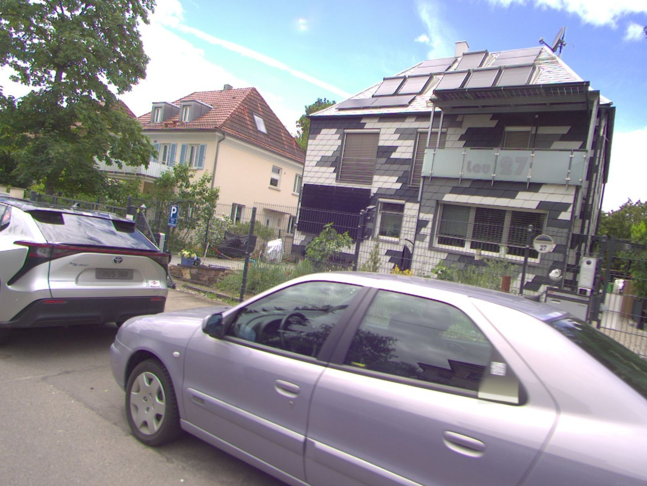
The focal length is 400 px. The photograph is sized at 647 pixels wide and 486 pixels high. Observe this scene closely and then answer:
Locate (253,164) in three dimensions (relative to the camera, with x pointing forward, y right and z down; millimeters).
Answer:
(25338, -4280, -4681)

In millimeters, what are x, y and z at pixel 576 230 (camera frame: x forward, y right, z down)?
(12078, 7965, -397)

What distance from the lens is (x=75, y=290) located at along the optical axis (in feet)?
14.4

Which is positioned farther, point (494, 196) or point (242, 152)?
point (242, 152)

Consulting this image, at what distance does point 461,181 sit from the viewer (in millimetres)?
12882

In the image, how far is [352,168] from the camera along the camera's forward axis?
17368 millimetres

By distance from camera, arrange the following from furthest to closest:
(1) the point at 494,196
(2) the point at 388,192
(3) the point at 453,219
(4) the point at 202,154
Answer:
(4) the point at 202,154 > (2) the point at 388,192 > (3) the point at 453,219 > (1) the point at 494,196

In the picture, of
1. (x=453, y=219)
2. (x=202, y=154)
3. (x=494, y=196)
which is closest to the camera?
(x=494, y=196)

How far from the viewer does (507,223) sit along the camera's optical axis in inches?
487

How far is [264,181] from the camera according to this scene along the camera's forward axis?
26294 mm

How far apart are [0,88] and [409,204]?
16.2 meters

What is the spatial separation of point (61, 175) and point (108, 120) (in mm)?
3123

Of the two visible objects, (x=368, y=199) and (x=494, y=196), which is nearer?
(x=494, y=196)

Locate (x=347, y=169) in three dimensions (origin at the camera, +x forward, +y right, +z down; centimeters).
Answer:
(1749, 105, -306)

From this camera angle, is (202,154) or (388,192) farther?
(202,154)

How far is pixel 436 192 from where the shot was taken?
1338 centimetres

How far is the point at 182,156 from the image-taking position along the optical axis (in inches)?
966

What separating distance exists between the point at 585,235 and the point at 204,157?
19.3m

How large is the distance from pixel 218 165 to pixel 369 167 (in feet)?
33.8

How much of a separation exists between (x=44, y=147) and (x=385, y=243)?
14238 millimetres

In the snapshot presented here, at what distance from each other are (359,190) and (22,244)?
1334cm

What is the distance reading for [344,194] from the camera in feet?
56.1

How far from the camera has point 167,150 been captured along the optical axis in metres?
25.7
